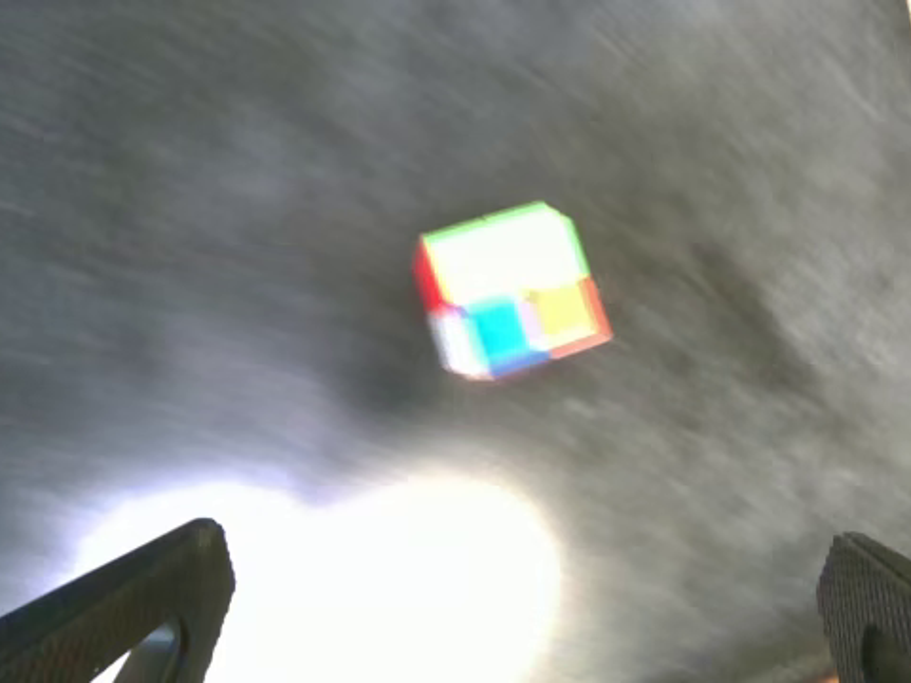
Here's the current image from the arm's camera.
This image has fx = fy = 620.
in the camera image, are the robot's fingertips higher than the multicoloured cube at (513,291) no
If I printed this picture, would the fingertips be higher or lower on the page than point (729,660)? higher
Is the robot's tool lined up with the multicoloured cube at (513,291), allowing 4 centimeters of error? yes
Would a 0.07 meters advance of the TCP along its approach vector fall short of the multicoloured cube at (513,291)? yes
